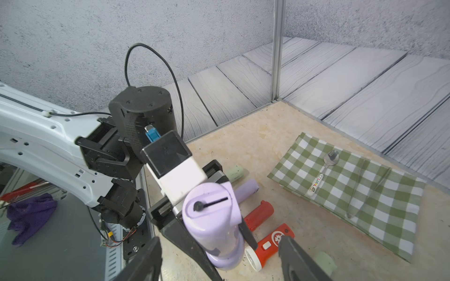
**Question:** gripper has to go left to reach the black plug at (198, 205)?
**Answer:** yes

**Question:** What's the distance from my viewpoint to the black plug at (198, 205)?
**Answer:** 99 mm

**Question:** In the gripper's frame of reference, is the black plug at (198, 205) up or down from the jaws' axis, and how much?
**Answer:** 14 mm up

